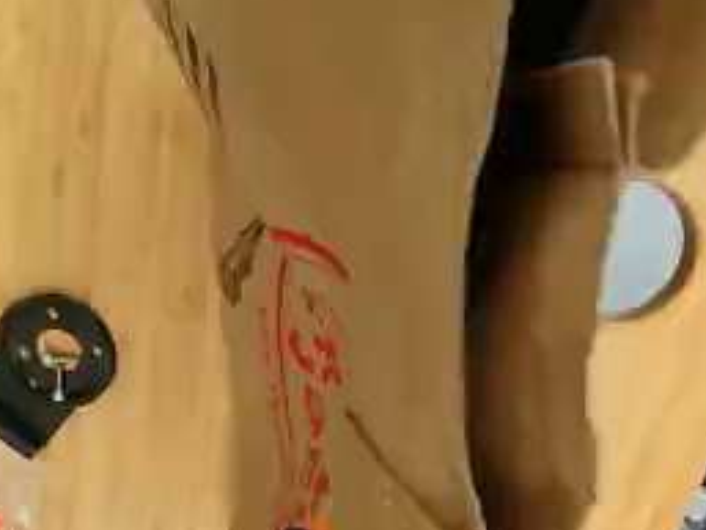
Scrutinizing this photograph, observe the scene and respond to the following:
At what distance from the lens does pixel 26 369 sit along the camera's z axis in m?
0.415

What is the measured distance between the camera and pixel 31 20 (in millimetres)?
386

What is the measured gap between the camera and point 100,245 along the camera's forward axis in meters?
0.404

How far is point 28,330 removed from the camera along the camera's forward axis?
0.411 metres

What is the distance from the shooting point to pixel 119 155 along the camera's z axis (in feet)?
1.293

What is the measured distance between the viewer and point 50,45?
1.269 ft

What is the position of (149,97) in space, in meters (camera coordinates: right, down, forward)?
(-0.110, -0.088, 0.387)

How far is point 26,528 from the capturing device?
44.5 centimetres

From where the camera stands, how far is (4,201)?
15.95 inches

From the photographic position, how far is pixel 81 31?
38.4 centimetres

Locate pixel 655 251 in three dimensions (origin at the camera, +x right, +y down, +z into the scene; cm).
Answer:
(47.6, -1.9, 104.1)

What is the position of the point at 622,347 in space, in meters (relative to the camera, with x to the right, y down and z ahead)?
(0.163, 0.050, 0.389)
